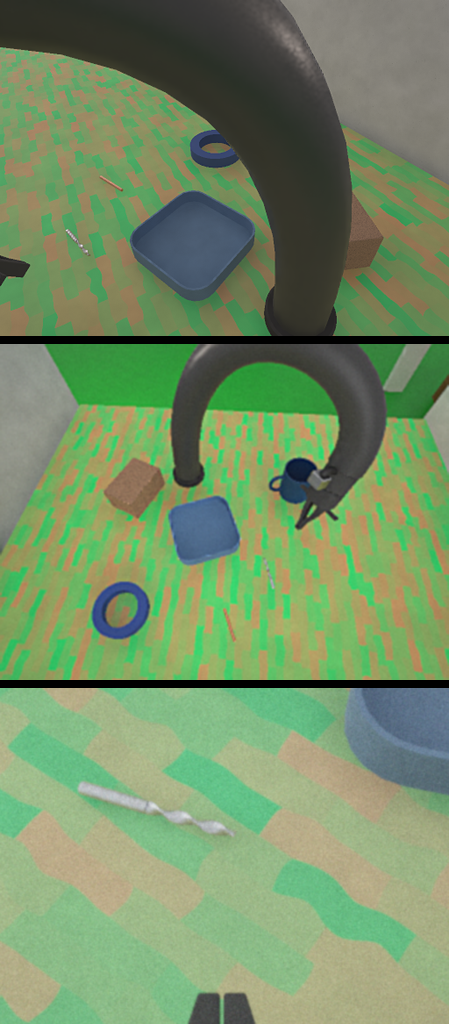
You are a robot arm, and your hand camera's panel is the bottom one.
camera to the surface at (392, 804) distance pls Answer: ~24.0cm.
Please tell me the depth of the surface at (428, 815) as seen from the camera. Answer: ~23.7cm.
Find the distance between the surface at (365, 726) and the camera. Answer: ~22.5cm.
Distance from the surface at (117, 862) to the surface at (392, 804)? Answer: ~12.3cm.
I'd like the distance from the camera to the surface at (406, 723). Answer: ~24.9cm.
